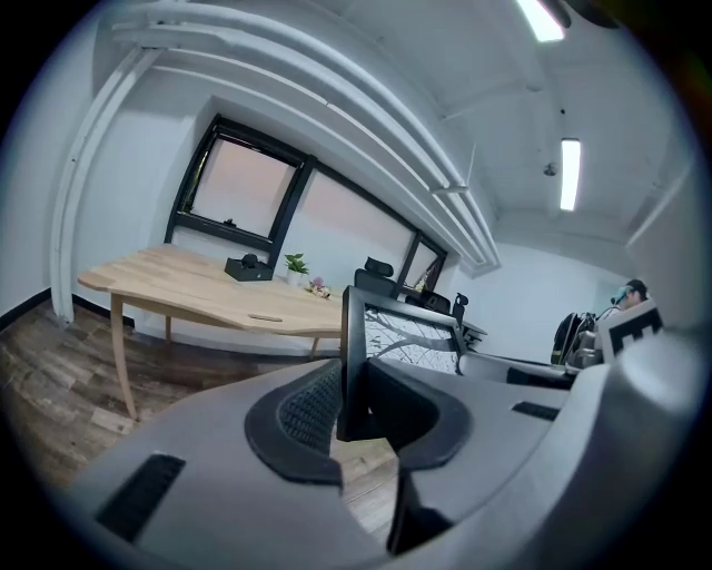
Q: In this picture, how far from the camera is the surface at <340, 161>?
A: 122.4 centimetres
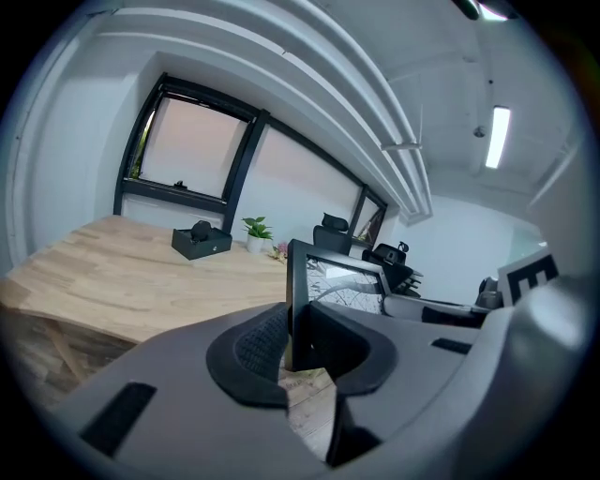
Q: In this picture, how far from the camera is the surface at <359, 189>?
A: 194.6 centimetres
